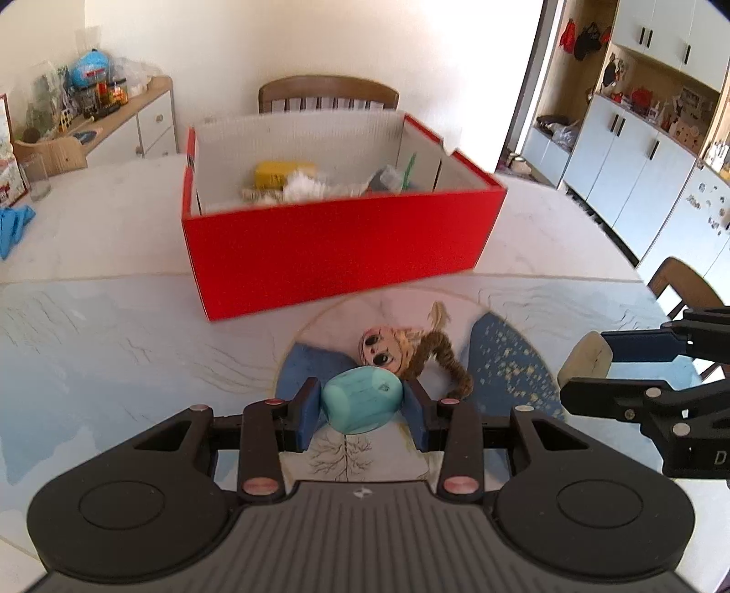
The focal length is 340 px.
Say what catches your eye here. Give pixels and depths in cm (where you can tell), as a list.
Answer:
- glass (34,176)
- open red box (338,253): 26.9 cm
- white table (91,219): 35.7 cm
- rounded turquoise block (362,399): 13.4 cm
- cartoon girl (396,351): 24.6 cm

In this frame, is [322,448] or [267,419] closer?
[267,419]

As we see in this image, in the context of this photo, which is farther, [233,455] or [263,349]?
[263,349]

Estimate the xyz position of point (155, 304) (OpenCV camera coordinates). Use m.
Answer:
(-0.193, 0.001, 0.280)

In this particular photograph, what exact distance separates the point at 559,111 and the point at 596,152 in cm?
89.2

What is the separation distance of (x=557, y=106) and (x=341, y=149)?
310.2 centimetres

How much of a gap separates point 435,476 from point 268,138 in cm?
39.2

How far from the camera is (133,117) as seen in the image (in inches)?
25.54

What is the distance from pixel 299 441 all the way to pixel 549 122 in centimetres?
323.7

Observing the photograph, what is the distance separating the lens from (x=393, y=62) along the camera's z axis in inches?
37.46

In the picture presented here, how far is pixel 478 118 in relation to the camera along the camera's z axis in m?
1.143

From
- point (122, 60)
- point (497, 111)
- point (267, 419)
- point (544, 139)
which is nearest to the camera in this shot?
point (267, 419)

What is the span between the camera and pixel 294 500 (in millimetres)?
56

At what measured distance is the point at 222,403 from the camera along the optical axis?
22.9 cm

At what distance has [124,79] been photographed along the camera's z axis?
0.652 m

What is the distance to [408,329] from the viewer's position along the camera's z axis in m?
0.262

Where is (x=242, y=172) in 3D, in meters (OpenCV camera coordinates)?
(-0.147, -0.163, 0.385)

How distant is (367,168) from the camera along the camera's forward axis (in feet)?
1.484
